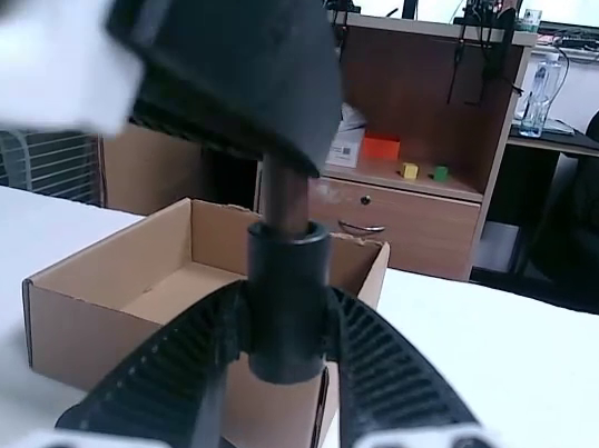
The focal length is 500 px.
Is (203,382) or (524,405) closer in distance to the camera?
(203,382)

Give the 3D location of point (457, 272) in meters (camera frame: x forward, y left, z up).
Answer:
(1.324, -0.416, -0.129)

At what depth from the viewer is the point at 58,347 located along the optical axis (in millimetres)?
260

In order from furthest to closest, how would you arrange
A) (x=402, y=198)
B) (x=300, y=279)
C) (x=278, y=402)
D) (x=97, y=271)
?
1. (x=402, y=198)
2. (x=97, y=271)
3. (x=278, y=402)
4. (x=300, y=279)

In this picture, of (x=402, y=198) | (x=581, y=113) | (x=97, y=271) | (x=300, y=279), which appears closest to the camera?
(x=300, y=279)

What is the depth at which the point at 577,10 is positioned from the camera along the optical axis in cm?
203.8

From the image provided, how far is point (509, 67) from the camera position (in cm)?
140.8

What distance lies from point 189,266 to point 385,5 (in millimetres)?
1957

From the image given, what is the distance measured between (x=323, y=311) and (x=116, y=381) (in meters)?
0.05

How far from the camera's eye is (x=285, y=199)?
0.400ft

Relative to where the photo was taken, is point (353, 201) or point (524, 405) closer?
point (524, 405)

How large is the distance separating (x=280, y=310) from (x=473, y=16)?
151.0 centimetres

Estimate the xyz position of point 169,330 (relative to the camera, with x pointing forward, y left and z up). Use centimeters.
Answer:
(11.2, 2.9, -2.4)

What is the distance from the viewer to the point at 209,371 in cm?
10.0

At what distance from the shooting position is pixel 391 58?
4.891 feet

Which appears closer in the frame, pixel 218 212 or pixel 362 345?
pixel 362 345

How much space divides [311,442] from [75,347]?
0.13 meters

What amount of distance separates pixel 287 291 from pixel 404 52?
148.6cm

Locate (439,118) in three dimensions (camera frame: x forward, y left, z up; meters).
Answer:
(1.512, -0.422, 0.319)

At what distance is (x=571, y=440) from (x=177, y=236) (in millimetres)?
308

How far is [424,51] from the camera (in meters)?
1.46

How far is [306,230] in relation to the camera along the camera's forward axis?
0.13 m

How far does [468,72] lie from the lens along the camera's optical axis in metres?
1.46
